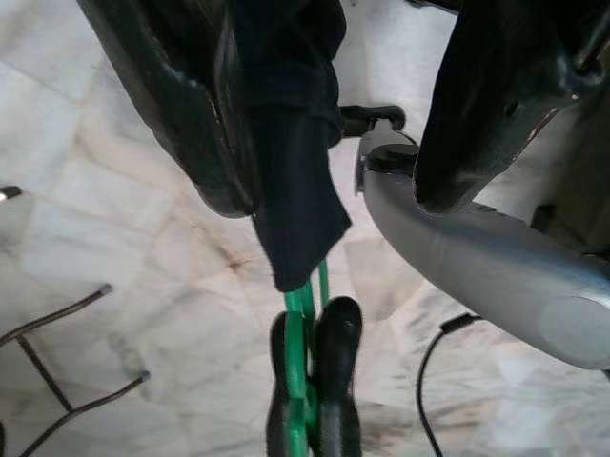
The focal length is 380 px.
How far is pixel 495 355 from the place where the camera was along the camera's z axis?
1260 millimetres

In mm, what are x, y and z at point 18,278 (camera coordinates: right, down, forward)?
(-758, 109, 1002)

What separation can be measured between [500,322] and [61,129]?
2.927 ft

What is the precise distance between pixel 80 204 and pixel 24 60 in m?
0.318

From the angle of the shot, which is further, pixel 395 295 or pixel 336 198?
pixel 395 295

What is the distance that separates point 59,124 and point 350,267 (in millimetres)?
772

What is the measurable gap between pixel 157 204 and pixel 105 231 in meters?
0.162

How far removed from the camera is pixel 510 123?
65 mm

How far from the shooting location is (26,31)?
0.697 meters

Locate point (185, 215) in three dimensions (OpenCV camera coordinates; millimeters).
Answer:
(-296, -53, 945)

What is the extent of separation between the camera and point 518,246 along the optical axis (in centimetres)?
27.4

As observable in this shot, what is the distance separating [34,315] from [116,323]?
218mm

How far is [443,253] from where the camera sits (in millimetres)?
312

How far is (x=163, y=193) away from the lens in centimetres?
90.7

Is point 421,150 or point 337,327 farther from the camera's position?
point 337,327

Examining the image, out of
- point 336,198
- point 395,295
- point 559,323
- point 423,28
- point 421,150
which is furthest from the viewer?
point 395,295

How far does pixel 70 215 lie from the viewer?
3.018 ft

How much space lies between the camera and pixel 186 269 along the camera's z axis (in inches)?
41.00

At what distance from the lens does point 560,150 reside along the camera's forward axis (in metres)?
0.920

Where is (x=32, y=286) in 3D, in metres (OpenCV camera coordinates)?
(-0.733, 0.132, 1.021)

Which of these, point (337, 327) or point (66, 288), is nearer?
point (337, 327)

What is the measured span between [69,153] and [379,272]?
2.730ft

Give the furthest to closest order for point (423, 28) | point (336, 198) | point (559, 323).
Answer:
point (423, 28)
point (559, 323)
point (336, 198)
